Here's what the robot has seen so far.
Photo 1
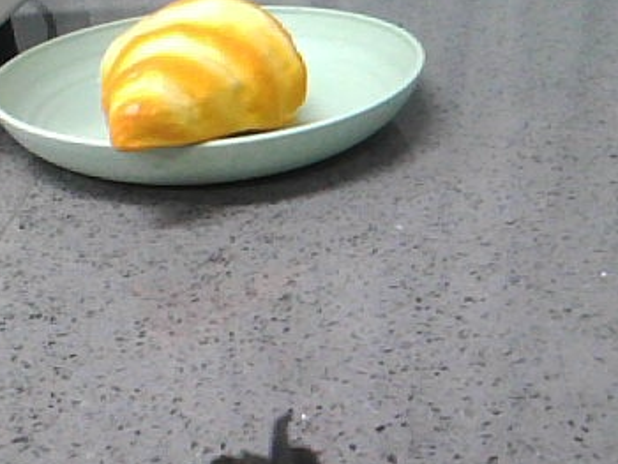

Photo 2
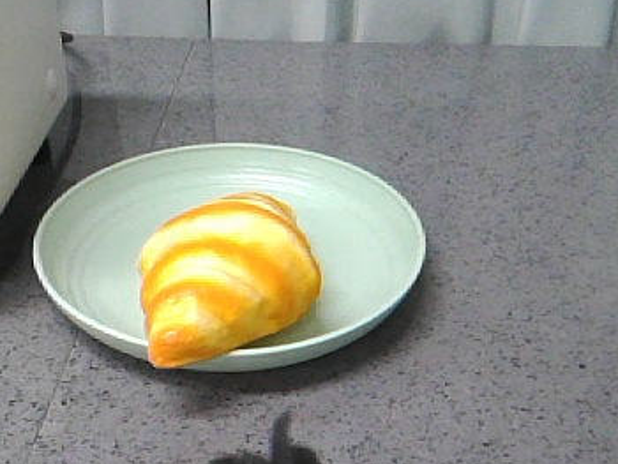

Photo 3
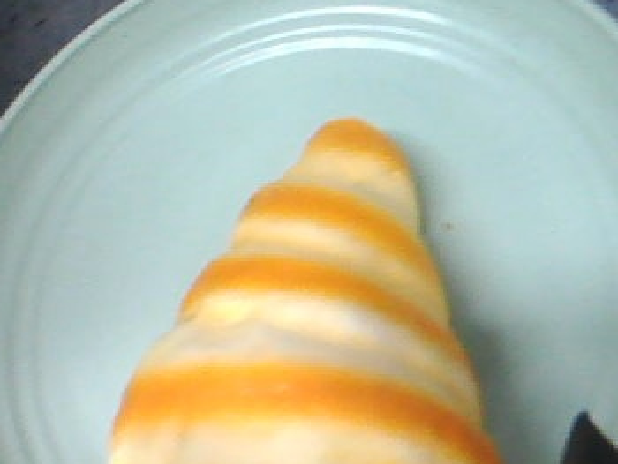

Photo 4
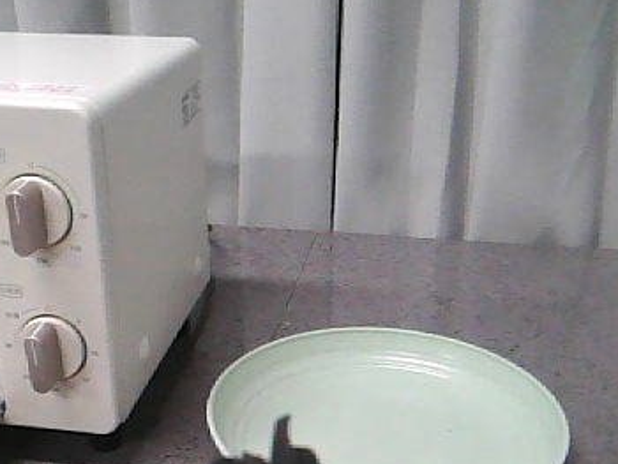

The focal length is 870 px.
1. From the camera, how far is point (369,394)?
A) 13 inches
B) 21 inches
B
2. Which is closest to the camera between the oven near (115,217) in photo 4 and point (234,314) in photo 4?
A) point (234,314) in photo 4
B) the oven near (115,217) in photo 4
B
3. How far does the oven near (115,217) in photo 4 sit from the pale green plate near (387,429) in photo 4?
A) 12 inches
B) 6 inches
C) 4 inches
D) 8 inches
D
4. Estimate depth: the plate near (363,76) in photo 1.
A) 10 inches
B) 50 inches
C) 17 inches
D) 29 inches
C
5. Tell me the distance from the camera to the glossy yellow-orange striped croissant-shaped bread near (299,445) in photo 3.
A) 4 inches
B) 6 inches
B
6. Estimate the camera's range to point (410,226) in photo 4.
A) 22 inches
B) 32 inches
B
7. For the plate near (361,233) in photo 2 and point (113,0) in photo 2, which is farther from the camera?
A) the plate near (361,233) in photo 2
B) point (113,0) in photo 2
B
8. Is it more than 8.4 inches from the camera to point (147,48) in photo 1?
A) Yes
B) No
A
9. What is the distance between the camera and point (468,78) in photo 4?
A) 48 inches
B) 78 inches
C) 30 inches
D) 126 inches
C
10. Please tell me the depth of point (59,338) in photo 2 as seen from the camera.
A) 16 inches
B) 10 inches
A
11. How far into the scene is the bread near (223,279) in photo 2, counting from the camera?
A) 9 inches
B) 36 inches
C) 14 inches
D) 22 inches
C
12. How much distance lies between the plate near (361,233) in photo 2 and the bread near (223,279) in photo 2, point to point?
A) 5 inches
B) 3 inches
A
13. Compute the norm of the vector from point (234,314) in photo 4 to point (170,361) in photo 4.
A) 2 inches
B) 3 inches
B
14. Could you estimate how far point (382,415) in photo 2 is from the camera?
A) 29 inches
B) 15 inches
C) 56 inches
B
